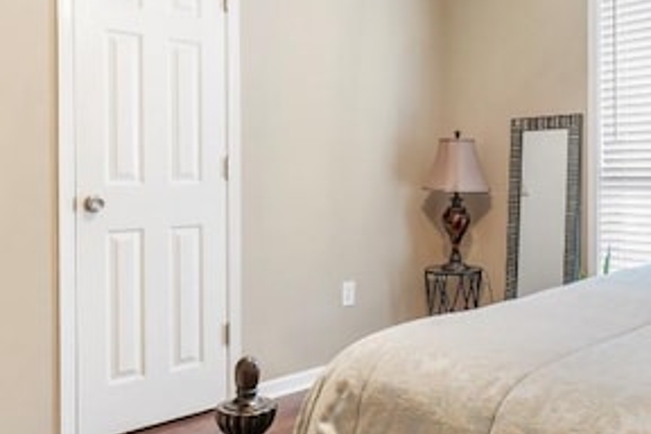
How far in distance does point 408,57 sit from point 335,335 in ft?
5.48

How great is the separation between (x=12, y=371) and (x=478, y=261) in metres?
2.40

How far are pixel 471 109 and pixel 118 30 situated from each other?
2022 millimetres

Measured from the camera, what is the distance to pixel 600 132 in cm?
319

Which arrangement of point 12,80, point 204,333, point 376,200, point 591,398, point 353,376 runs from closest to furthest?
1. point 591,398
2. point 353,376
3. point 12,80
4. point 204,333
5. point 376,200

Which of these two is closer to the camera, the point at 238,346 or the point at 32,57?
the point at 32,57

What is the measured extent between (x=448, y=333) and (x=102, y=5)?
87.1 inches

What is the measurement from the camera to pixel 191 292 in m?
3.14

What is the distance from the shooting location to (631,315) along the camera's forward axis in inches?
55.5

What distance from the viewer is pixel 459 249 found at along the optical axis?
3.92m

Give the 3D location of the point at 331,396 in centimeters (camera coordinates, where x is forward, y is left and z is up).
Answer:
(130, -2, -34)

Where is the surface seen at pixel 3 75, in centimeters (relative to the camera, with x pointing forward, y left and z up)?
(262, 115, 53)

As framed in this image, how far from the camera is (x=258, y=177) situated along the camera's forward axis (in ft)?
10.9

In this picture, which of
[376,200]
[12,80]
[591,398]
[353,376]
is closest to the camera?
[591,398]

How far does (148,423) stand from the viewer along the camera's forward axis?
3043mm

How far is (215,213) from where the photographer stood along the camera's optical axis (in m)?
3.19

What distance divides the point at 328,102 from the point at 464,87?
936 millimetres

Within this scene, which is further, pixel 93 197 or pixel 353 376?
pixel 93 197

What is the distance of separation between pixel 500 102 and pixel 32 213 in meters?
2.43

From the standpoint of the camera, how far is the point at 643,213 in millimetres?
3033

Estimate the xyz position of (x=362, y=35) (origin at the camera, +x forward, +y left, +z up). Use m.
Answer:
(3.67, -0.23, 1.03)

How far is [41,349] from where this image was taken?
2.76 m

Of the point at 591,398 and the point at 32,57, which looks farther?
the point at 32,57
